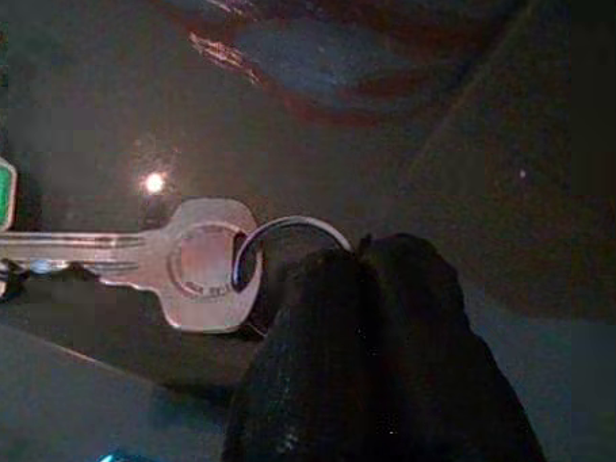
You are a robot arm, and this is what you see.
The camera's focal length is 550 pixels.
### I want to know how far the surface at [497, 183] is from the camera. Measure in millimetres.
about 118 millimetres

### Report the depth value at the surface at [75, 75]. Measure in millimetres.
about 117 millimetres

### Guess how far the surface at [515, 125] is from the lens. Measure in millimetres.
about 121 millimetres

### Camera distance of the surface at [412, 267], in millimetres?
about 92 millimetres

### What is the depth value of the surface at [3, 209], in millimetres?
about 107 millimetres

